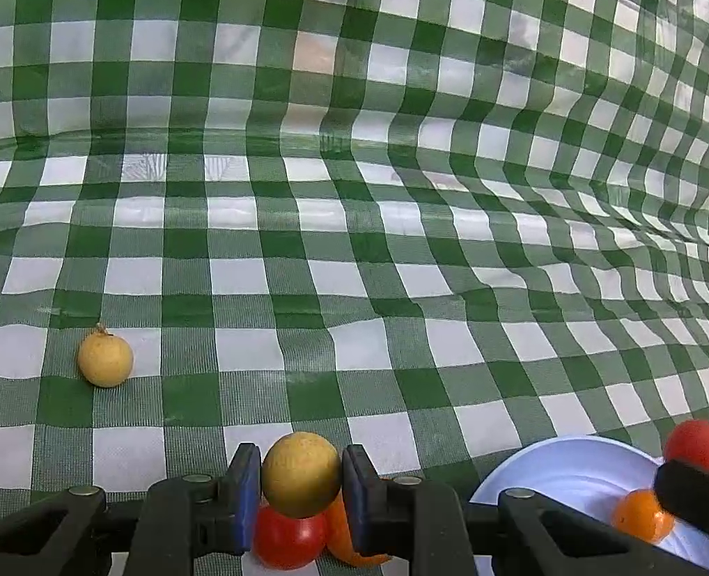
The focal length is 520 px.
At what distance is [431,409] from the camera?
26.9 centimetres

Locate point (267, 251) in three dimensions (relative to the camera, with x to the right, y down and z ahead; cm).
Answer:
(-5.5, -2.4, 32.4)

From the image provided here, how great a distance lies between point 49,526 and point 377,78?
1.304 ft

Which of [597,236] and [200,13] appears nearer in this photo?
[200,13]

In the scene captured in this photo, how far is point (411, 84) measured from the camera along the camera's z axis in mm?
412

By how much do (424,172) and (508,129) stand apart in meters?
0.103

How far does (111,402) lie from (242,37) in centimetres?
27.9

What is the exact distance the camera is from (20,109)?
31.2cm

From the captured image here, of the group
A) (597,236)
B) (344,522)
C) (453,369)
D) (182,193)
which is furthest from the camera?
(597,236)

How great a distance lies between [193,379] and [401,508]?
16.3 cm

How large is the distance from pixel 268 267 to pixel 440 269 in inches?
4.79

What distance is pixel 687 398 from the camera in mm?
339

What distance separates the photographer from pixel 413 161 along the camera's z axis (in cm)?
45.1

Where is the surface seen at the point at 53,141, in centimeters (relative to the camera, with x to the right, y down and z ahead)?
(-22.6, -11.8, 33.8)

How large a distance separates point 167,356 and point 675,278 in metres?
0.481

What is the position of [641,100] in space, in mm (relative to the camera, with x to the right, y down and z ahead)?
(316, -208, 477)

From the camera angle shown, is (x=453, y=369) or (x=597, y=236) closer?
(x=453, y=369)

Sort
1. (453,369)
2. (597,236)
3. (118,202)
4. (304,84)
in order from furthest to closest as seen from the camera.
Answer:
(597,236) → (304,84) → (118,202) → (453,369)

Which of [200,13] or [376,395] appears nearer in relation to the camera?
[376,395]

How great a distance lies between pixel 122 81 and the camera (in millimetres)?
335

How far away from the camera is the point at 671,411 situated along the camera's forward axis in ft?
1.064

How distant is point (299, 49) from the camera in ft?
1.215

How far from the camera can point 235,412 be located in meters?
0.236
